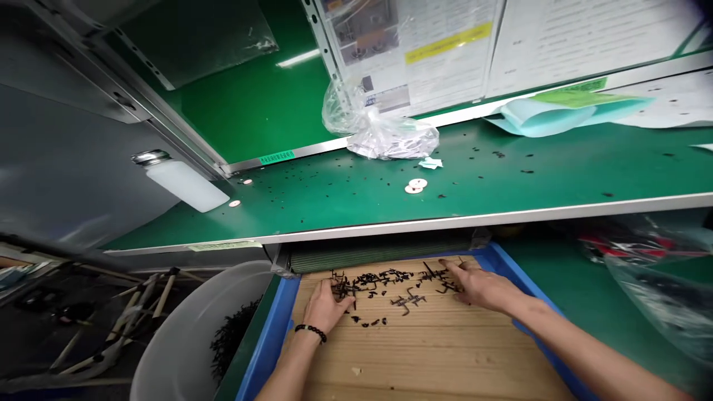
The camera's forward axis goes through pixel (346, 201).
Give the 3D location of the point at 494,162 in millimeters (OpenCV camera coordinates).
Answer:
(170, -59, 203)

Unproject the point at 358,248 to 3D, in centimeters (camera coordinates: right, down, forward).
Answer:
(3.1, 14.5, 41.7)

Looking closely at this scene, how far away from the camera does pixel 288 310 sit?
47.5 centimetres

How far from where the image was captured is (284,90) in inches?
18.78

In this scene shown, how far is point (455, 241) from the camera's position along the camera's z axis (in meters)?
0.399

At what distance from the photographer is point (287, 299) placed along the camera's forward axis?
481 millimetres

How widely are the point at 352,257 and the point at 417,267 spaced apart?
0.637ft

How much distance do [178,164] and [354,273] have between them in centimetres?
51.2

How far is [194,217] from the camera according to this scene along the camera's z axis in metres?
0.305

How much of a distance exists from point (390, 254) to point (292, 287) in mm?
315

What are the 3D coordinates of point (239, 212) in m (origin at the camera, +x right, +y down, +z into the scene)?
(-0.163, 0.023, 0.272)

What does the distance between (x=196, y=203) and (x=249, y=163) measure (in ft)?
0.659

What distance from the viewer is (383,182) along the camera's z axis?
0.230 m

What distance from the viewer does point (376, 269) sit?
504 millimetres

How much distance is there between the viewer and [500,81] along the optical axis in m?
0.270

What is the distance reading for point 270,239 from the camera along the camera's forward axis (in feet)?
0.659
